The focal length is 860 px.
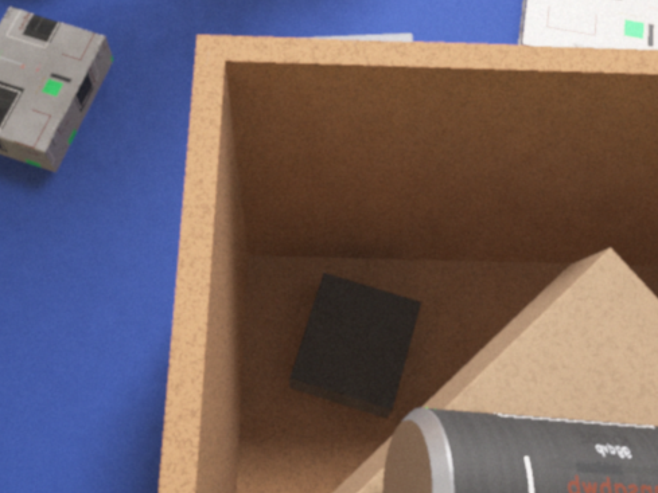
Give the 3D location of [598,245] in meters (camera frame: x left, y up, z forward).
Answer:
(-0.154, 0.001, 0.498)

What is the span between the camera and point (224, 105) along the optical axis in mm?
320

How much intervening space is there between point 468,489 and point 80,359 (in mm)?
301

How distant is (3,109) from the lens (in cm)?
51.8

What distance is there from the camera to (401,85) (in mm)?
333

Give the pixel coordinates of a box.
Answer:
[30, 89]

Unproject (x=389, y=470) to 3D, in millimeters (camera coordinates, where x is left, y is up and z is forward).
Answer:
(-20, -76, 298)

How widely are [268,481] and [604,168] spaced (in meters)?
0.241

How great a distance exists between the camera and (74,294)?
51.1cm

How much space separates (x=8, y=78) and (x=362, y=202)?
0.244 m

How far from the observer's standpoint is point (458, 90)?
336 mm

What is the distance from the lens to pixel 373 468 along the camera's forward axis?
33.9 centimetres

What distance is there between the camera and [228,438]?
15.65 inches

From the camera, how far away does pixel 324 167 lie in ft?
1.323

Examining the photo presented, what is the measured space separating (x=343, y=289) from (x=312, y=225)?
0.042m
